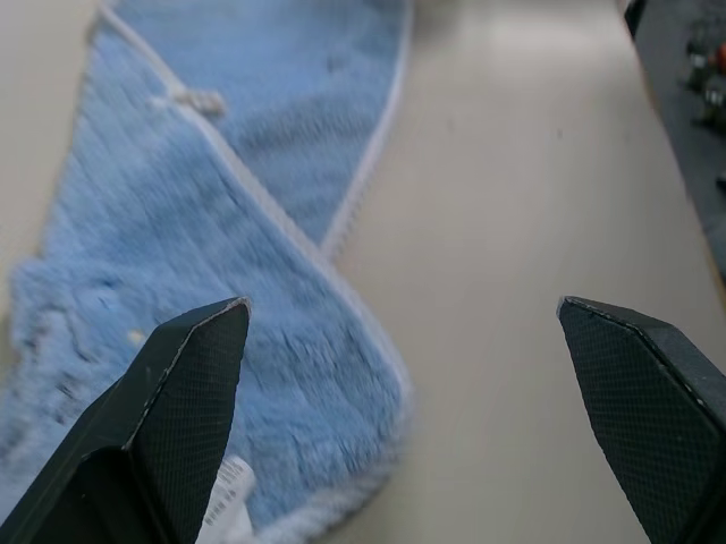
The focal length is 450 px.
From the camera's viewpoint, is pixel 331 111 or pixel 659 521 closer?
pixel 659 521

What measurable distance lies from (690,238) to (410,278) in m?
0.128

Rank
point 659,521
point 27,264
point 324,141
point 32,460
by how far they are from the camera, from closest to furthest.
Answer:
point 659,521 < point 32,460 < point 27,264 < point 324,141

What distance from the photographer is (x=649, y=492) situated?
69 millimetres

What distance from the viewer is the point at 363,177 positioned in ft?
0.686

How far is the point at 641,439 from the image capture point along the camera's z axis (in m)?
0.071

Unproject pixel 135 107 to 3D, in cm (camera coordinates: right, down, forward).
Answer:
(-12.5, -9.2, 24.2)

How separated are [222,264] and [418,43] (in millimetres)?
206

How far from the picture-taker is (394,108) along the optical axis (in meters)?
0.241

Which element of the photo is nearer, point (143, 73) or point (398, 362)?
point (398, 362)

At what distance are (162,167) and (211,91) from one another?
0.068m

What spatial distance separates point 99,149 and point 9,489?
0.159 metres

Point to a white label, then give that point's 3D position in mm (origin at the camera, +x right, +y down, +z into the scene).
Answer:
[228,499], at (-38, 63, 125)

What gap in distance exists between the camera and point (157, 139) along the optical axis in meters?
0.220

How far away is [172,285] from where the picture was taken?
0.161m

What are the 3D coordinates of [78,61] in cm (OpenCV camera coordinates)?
(-17.6, -13.3, 27.3)

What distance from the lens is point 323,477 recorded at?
0.422 feet

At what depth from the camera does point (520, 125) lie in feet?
0.778
